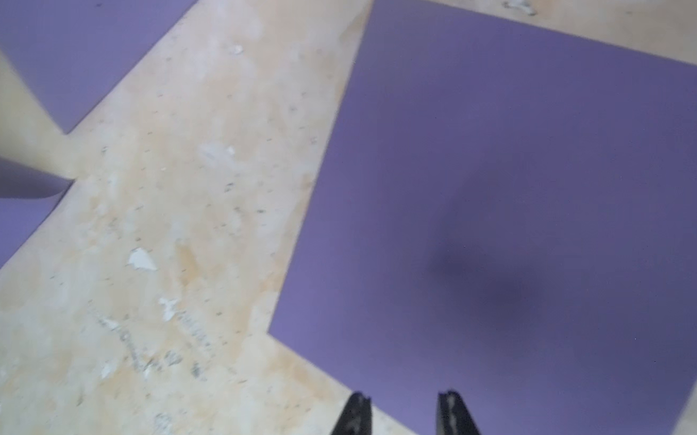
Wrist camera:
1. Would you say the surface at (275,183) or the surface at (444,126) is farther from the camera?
the surface at (275,183)
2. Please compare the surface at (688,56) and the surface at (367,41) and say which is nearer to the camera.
the surface at (688,56)
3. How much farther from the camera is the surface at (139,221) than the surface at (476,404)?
8.0 cm
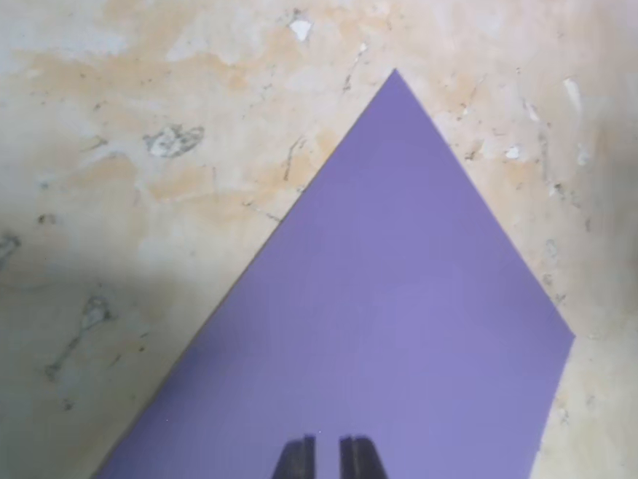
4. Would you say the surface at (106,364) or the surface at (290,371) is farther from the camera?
the surface at (290,371)
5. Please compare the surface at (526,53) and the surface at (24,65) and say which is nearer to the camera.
the surface at (24,65)
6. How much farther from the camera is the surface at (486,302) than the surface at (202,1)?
6.2 cm
